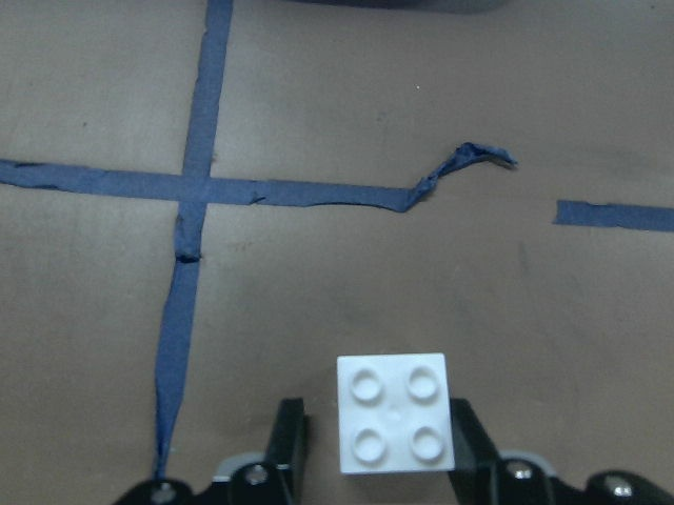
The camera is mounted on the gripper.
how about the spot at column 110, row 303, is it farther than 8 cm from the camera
yes

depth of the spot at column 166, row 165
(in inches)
About 7.1 in from the camera.

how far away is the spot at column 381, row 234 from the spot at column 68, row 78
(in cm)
About 13.5 cm, straight-line.

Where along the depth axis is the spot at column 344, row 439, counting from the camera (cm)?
Around 13.9 cm.

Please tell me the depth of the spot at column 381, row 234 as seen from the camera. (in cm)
Maybe 17.9 cm.

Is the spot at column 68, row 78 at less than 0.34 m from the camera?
yes

